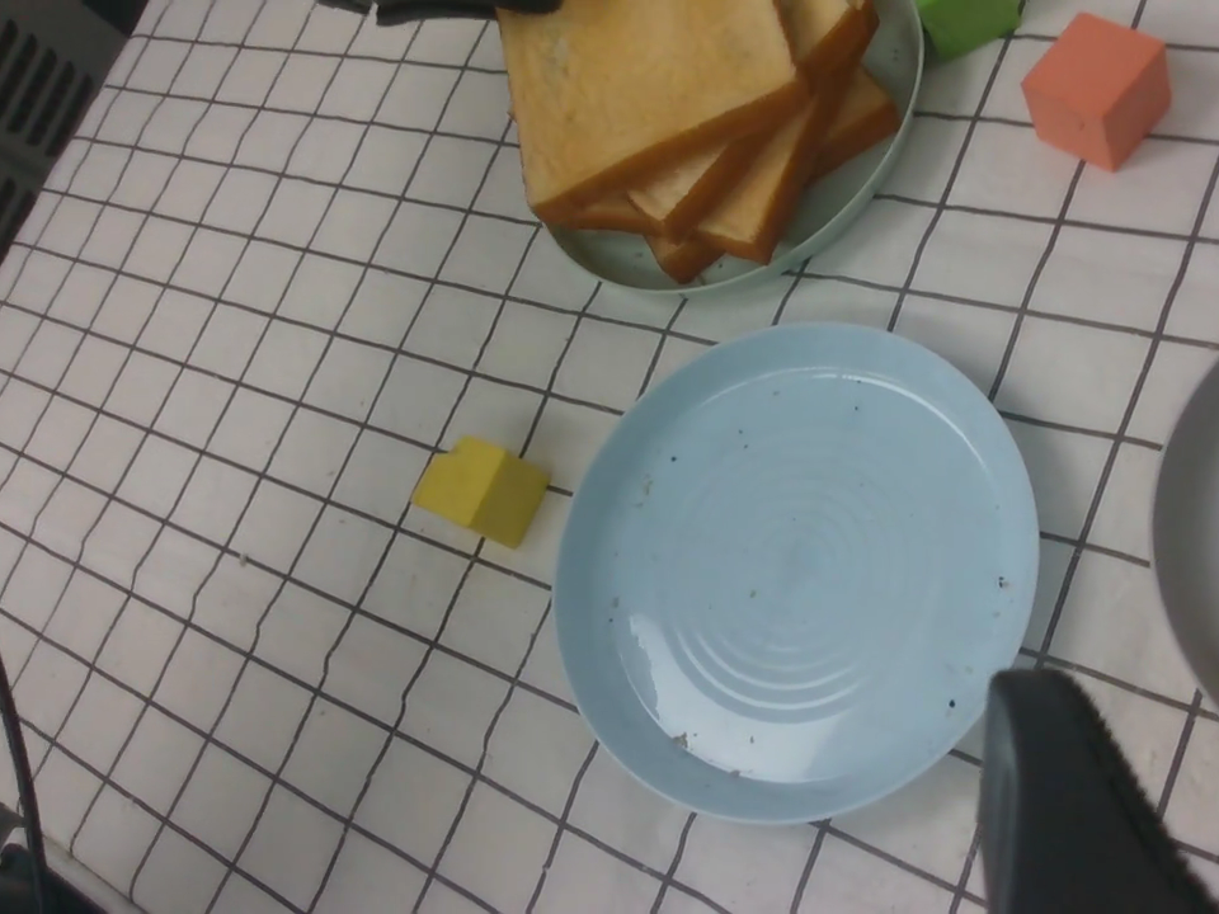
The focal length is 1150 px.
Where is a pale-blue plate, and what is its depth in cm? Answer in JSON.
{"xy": [800, 543], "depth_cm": 43.3}
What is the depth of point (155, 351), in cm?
65.3
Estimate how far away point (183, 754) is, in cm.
53.2
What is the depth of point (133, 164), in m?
0.73
